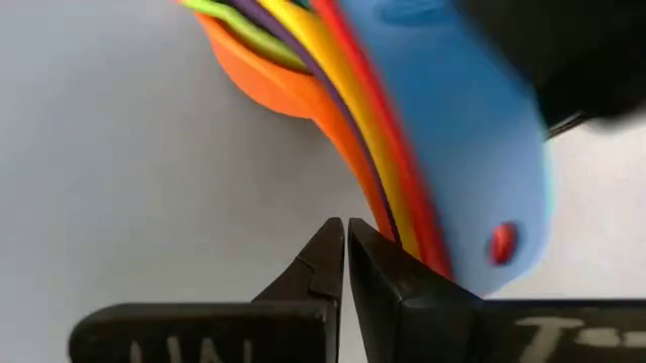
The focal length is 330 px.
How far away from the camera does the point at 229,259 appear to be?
0.412 feet

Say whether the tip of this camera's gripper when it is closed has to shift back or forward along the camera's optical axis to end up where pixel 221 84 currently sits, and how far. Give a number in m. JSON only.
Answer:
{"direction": "forward", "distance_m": 0.023}

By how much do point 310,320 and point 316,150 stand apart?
0.104 m

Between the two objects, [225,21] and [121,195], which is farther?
[121,195]

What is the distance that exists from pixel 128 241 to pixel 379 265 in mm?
96

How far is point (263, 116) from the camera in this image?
13.3cm

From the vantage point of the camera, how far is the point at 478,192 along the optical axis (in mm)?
79

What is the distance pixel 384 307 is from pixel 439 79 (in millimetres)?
49

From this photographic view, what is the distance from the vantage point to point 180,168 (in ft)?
0.413

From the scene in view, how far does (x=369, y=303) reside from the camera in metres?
0.078

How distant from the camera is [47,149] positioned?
0.390ft

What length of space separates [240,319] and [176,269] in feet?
0.326

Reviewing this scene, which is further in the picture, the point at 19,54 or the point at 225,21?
the point at 19,54

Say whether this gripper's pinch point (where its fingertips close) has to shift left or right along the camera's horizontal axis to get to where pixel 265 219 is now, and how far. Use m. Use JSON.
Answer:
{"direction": "left", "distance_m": 0.032}

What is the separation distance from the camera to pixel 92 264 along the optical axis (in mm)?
117

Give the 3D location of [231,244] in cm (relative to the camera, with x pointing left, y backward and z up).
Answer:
(3.4, -12.6, -2.4)

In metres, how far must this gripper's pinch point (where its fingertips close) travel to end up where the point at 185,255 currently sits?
0.063

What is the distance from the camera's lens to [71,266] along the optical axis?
0.116 m

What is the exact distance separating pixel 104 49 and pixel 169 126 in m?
0.039

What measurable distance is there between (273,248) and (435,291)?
78 mm

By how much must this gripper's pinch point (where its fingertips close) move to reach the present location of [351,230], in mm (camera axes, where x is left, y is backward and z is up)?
(2, 14, 5)

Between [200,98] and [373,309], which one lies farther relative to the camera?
[200,98]

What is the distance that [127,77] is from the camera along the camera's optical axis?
0.126m

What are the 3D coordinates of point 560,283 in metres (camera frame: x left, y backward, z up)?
(-0.112, -0.152, -0.047)

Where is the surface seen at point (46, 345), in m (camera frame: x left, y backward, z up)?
(0.094, -0.113, -0.056)
